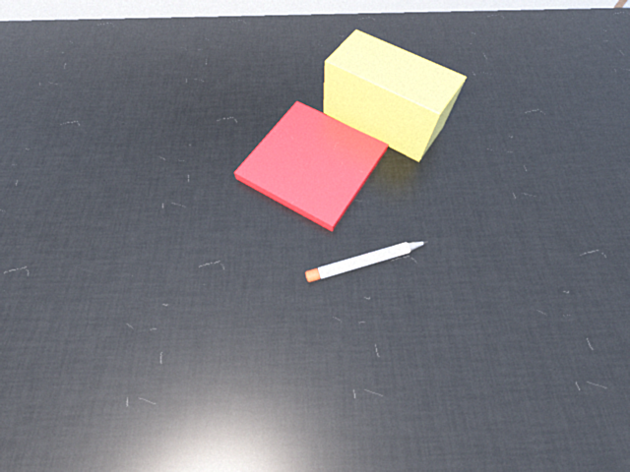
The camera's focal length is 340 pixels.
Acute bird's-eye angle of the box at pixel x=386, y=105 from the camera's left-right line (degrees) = 35
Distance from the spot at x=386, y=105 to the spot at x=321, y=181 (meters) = 0.082
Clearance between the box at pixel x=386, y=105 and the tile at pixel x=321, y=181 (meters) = 0.005
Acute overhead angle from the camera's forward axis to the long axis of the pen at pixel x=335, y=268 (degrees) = 73
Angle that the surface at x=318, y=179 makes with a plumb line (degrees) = 90
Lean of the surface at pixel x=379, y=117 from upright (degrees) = 0
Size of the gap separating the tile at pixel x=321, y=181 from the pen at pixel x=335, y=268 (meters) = 0.029
